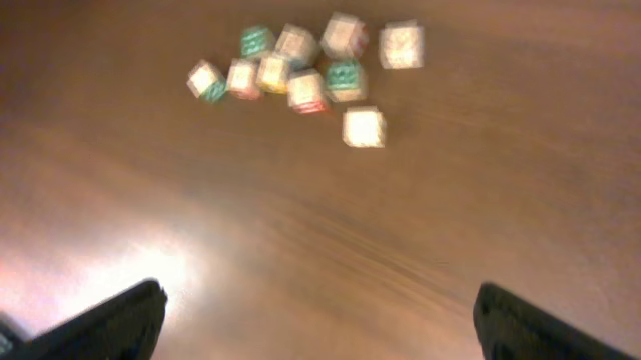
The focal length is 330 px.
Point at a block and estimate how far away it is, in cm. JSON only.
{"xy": [402, 34], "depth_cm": 32.3}
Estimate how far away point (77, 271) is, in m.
0.475
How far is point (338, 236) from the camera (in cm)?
34.8
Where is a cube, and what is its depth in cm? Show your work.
Position in the image: (205, 83)
Edges: (194, 95), (218, 71)
Span in the image = √((218 - 194)² + (95 - 71)²) = 34 px
Real span ≈ 4.4 cm
Depth = focal length × real span / span in the image = 330 × 4.4 / 34 = 42.7 cm
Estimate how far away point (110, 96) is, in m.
0.503
